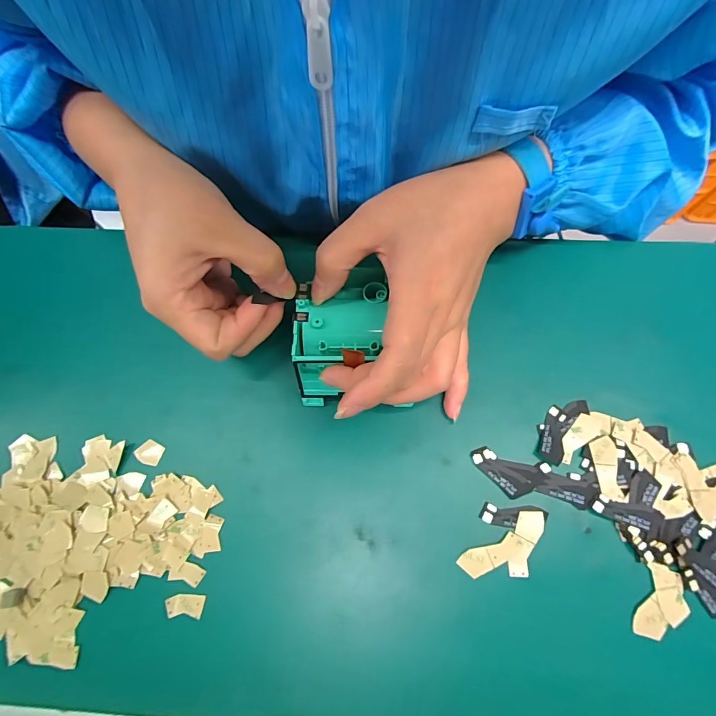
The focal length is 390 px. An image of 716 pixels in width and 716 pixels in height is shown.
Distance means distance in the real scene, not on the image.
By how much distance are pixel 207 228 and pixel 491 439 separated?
0.202 metres

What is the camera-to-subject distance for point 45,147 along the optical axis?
25.6cm

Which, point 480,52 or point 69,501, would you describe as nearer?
point 480,52

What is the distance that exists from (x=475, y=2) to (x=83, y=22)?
17.1 cm

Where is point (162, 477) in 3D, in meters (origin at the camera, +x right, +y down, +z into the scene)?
(-0.121, 0.074, 0.240)

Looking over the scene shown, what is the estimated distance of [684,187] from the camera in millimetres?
277

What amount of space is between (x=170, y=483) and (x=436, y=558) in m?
0.166

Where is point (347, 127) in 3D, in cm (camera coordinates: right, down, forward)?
(-0.5, -11.3, 18.9)

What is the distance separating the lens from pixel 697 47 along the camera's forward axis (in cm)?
18.2

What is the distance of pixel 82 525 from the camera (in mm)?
226

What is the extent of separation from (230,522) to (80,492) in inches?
3.70

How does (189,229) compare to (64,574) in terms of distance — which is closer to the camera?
(189,229)

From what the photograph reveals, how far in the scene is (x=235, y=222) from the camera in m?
0.200

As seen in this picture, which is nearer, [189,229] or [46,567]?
[189,229]

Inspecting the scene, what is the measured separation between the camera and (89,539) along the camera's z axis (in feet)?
0.731

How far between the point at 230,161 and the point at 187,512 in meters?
0.207

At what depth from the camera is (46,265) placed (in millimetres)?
551

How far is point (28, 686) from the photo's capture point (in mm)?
208

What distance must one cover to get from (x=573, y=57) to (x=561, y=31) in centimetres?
1.2

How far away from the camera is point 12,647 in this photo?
0.694 feet

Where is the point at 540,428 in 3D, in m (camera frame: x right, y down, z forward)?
(0.115, 0.044, 0.242)
